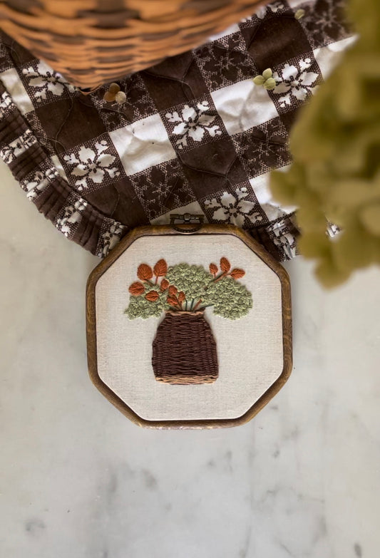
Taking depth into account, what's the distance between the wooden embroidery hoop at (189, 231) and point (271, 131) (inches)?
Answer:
3.7 inches
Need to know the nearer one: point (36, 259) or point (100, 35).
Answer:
Point (100, 35)
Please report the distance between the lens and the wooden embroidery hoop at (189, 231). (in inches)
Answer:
22.0 inches
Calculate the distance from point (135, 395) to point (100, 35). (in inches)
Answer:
10.6 inches
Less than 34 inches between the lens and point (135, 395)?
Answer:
Yes
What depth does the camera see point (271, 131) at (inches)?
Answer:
22.0 inches
